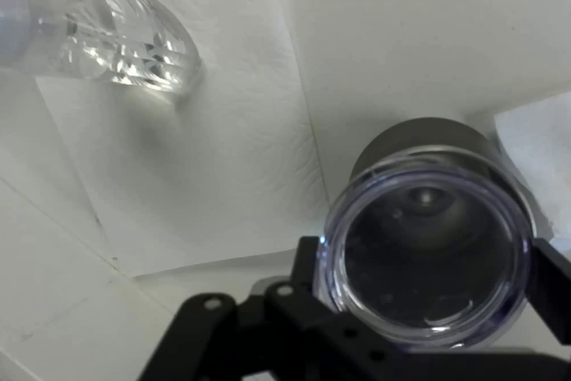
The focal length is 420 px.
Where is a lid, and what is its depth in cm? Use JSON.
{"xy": [422, 267], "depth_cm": 18.3}
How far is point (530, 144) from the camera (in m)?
0.248
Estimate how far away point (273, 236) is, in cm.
30.2
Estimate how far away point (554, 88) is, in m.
0.245
